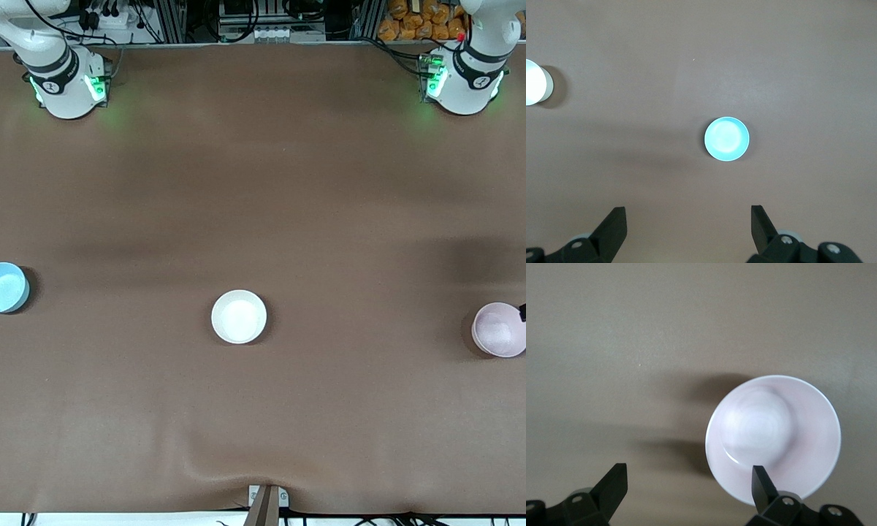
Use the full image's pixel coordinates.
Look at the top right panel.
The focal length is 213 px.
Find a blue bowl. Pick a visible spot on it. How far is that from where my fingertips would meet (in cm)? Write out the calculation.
Where the fingertips would meet: pixel (688, 209), depth ~ 16.4 cm
Blue bowl: pixel (727, 138), depth ~ 60.6 cm
Forward = object depth - fingertip depth = 60.6 - 16.4 = 44.2 cm
Right of the fingertips ~ 8.0 cm
Down from the fingertips ~ -4.3 cm
Total distance = sqrt(forward**2 + right**2 + down**2) = sqrt(44.2**2 + 8.0**2 + (-4.3)**2) = 45.1 cm
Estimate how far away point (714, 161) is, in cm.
62.4
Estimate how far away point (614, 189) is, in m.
0.637
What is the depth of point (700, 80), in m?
0.595
